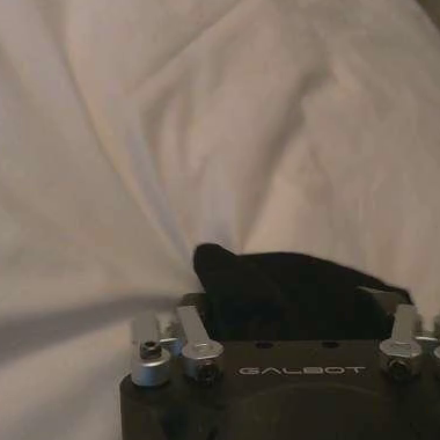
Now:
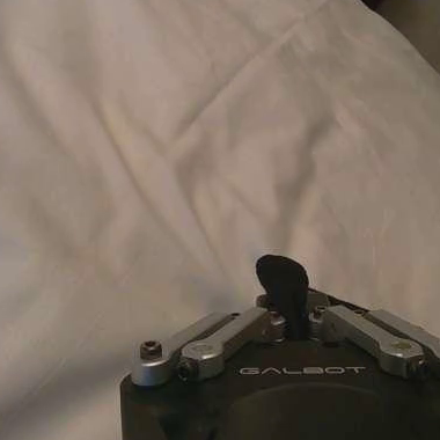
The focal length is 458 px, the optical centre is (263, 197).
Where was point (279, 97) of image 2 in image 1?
[271, 42]
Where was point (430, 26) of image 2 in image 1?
out of view
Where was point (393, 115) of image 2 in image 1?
[394, 75]
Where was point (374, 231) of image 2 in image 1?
[364, 189]
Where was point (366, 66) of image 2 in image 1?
[371, 23]
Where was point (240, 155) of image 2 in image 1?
[221, 97]
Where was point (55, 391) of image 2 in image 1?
out of view
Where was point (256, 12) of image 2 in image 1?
out of view
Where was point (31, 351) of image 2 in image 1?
out of view
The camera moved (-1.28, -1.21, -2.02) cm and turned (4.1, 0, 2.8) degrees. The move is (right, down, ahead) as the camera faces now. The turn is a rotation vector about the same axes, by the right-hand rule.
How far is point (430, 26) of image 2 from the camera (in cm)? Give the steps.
Match in image 1: out of view, so can't triangulate
Depth by eye ≈ 310.0 cm
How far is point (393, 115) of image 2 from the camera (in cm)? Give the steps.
Match in image 1: (394, 75)
Lens distortion: small
With the camera's turn undone = (394, 75) rotated by (-4.1, 0, -2.8) degrees = (387, 103)
Disparity in y = 103 - 115 = -12 px
Pixels from centre = 103 - 197 = -94 px
Depth = (focal length × move down - pixels from centre × move ahead) / disparity = (458 × (-1.21) - (-94) × (-2.02)) / (-12) = (-554.18 - 189.88) / (-12) = -744.06 / (-12) = 62.0 cm
